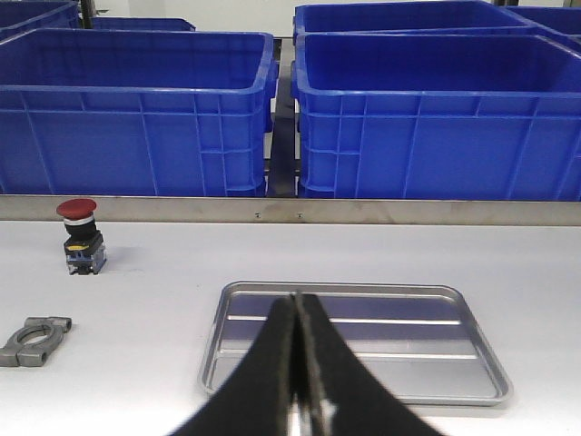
Using the camera on my hand, how far up or down is the metal tray near (418, 338) from where I point?
A. 176 millimeters up
B. 176 millimeters down

B.

Determine how far the end effector tips are from the small grey clamp block near (19, 353).
A. 340 millimeters
B. 634 millimeters

A.

The metal tray near (418, 338), relative to the gripper: left side or right side?
A. right
B. left

A.

Forward distance along the gripper's axis, fingertips to the metal tray near (418, 338)?
A. 457 millimeters
B. 234 millimeters

B.

